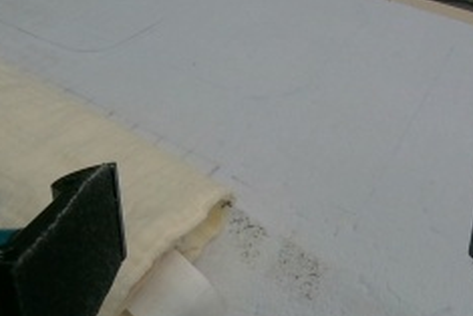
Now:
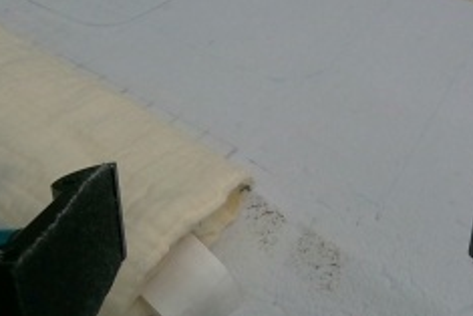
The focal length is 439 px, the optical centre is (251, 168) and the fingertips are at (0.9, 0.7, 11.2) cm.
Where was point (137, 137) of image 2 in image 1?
[122, 158]
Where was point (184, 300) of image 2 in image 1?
[168, 313]
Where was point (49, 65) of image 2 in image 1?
[37, 91]
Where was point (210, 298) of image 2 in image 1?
[193, 311]
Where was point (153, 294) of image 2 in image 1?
[138, 308]
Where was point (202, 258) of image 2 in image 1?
[185, 272]
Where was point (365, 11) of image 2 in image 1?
[343, 29]
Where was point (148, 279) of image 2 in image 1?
[133, 294]
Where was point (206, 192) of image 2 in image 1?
[188, 208]
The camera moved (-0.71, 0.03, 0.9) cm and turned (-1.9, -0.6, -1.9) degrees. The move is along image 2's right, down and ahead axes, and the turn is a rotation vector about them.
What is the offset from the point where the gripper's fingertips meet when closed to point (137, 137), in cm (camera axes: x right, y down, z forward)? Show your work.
Match in image 1: (122, 158)
Lens distortion: small
Corrected for the turn = (122, 158) rotated by (1.9, 0.6, 1.9) degrees = (127, 139)
Parallax in x = 127 − 137 = -10 px
Pixels from centre = 127 − 251 = -124 px
Depth = (focal length × move right − pixels from centre × move ahead) / parallax = (439 × (-0.71) − (-124) × 0.9) / (-10) = (-311.69 − (-111.6)) / (-10) = -200.09 / (-10) = 20.0 cm
Right of the camera = (x − centre x) × depth / focal length = (137 − 251) × 20.0 / 439 = -5.2 cm
Down from the camera = (y − centre y) × depth / focal length = (137 − 168) × 20.0 / 439 = -1.4 cm
From the fingertips = (right, down, depth) − fingertips = (-5.2, -1.4, 20.0) − (0.9, 0.7, 11.2) = (-6.1, -2.1, 8.8) cm
Would closing now pinch that exact spot? no
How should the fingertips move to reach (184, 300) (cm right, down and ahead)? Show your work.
Match in image 1: (168, 313)
Lens distortion: small
Corrected for the turn = (168, 313) rotated by (1.9, 0.6, 1.9) degrees = (169, 294)
Parallax in x = 169 − 184 = -15 px
Pixels from centre = 169 − 251 = -82 px
Depth = (focal length × move right − pixels from centre × move ahead) / parallax = (439 × (-0.71) − (-82) × 0.9) / (-15) = (-311.69 − (-73.8)) / (-15) = -237.89 / (-15) = 15.9 cm
Right of the camera = (x − centre x) × depth / focal length = (184 − 251) × 15.9 / 439 = -2.4 cm
Down from the camera = (y − centre y) × depth / focal length = (300 − 168) × 15.9 / 439 = 4.8 cm
From the fingertips = (right, down, depth) − fingertips = (-2.4, 4.8, 15.9) − (0.9, 0.7, 11.2) = (-3.3, 4.1, 4.7) cm
Would closing now pinch that exact spot? no
